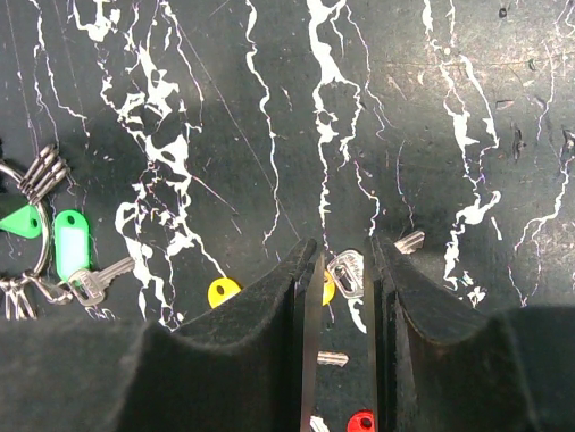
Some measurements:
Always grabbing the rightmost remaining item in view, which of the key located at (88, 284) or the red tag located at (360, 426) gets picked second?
The key.
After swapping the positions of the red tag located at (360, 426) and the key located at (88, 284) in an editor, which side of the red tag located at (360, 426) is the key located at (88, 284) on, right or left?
Right.
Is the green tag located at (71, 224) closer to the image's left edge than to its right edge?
Yes.
